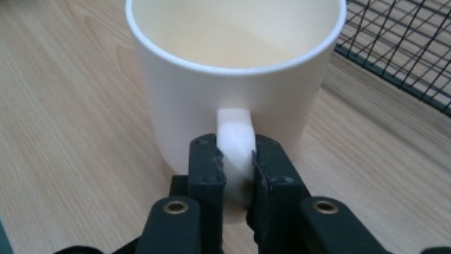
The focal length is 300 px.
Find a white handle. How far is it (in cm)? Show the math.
Location: (235, 132)
Edges: (235, 108), (235, 221)
Apparent size = 221 - 108 = 113 px
Physical size ≈ 3.4 cm
Distance = focal length · physical size / apparent size = 300 · 3.4 / 113 = 9.0 cm
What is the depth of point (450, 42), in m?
0.206
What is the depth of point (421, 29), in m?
0.215
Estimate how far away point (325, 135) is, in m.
0.183
